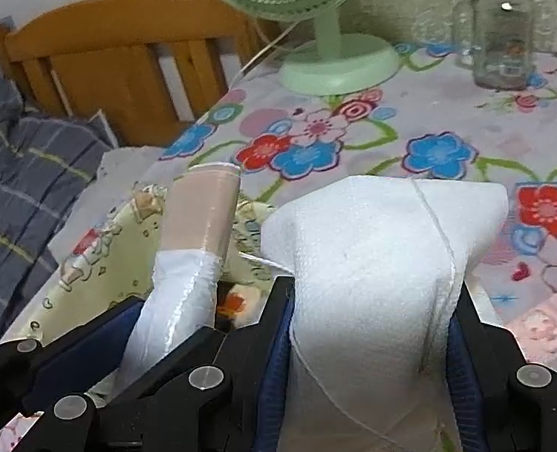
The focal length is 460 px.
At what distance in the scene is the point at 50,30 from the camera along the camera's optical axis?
95.5cm

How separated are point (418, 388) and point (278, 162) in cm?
39.7

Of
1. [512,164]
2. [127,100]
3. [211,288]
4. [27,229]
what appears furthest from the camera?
[127,100]

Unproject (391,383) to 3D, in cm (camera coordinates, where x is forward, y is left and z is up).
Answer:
(9.5, -2.4, -3.5)

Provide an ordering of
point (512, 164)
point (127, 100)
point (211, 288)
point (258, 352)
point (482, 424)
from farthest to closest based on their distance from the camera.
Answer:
point (127, 100), point (512, 164), point (211, 288), point (258, 352), point (482, 424)

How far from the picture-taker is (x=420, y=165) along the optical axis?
422 millimetres

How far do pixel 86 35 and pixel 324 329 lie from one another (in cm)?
102.8

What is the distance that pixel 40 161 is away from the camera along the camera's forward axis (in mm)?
929

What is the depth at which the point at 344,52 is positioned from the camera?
0.603 meters

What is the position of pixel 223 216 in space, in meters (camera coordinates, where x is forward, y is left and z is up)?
(0.155, 0.019, 0.003)

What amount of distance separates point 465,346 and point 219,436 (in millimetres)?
51

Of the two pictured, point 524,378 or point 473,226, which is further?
point 473,226

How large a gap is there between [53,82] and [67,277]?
1.067m

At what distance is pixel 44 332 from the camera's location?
24.8cm

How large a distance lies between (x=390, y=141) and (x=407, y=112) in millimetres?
61

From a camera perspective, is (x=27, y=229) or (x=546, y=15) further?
(x=27, y=229)

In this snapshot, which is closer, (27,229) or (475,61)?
(475,61)

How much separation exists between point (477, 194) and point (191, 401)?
0.092 m

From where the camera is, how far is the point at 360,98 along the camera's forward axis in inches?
21.34

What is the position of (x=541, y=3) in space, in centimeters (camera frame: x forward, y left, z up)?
(50.5, -35.8, 30.9)

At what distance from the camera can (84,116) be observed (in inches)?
43.83

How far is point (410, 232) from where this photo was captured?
101 millimetres

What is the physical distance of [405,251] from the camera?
9.9cm
